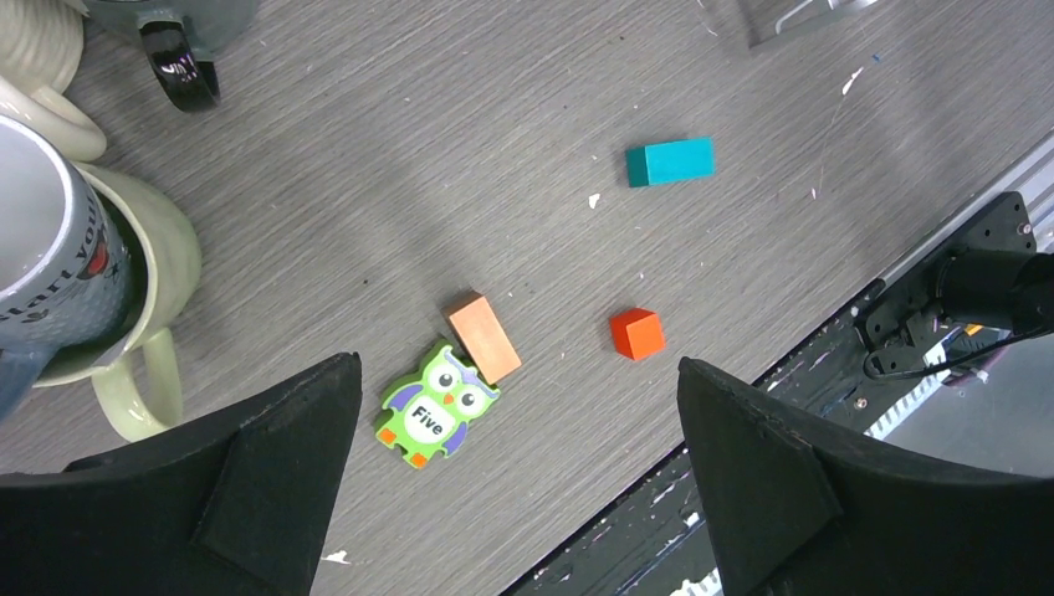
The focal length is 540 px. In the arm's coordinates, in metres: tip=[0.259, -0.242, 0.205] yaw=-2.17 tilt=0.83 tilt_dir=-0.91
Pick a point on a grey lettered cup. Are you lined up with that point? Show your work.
Grey lettered cup: at (67, 284)
Where the gripper would land if lowered straight down: (424, 302)
Error right in the image ≈ -0.129 m
Error up in the image ≈ 0.022 m
Image right, in the arm's axes = (cos(yaw), sin(yaw)) = (cos(-2.17), sin(-2.17)) = (-0.564, -0.826)
Image up, in the arm's axes = (-sin(yaw), cos(yaw)) = (0.826, -0.564)
Move = error right · image right + error up · image up = -0.129 · (-0.564, -0.826) + 0.022 · (0.826, -0.564) = (0.091, 0.094) m
Target = tip + move = (0.259, -0.242) + (0.091, 0.094) = (0.350, -0.148) m
Distance to move = √(0.091² + 0.094²) = 0.131 m
Lined up (within 0.02 m)? 0.131 ≥ 0.02, so no
